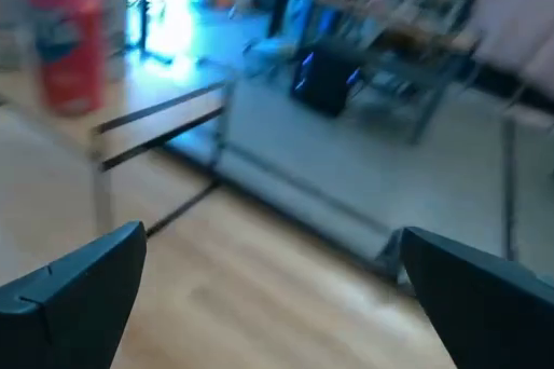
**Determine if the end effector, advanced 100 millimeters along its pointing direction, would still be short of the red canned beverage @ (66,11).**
yes

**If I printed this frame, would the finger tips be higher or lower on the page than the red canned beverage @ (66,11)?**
In the frame, the finger tips appear lower than the red canned beverage @ (66,11).

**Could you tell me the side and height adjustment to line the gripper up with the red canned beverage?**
Move 170 millimeters to the left and 87 millimeters up.

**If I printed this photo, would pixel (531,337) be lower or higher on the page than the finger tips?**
In the photo, pixel (531,337) appears lower than the finger tips.

